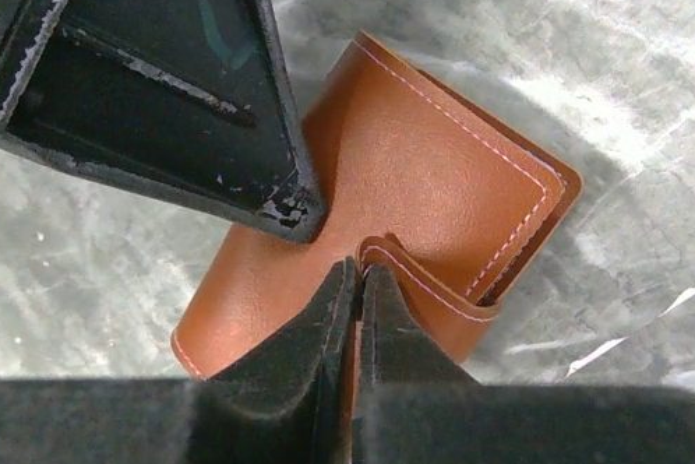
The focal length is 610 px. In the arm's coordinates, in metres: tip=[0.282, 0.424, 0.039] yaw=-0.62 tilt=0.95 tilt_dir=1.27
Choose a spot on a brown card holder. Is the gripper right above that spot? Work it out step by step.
Brown card holder: pixel (451, 197)
Where the gripper would land: (412, 267)
Error right in the image ≈ 0.021 m
Error up in the image ≈ 0.020 m
Image right, in the arm's axes = (cos(yaw), sin(yaw)) = (cos(-0.62), sin(-0.62)) = (0.814, -0.581)
Image up, in the arm's axes = (-sin(yaw), cos(yaw)) = (0.581, 0.814)
Move = error right · image right + error up · image up = 0.021 · (0.814, -0.581) + 0.020 · (0.581, 0.814) = (0.029, 0.004) m
Target = tip + move = (0.282, 0.424) + (0.029, 0.004) = (0.311, 0.428) m
Distance to move = √(0.029² + 0.004²) = 0.029 m
Lined up (within 0.02 m)? 0.029 ≥ 0.02, so no
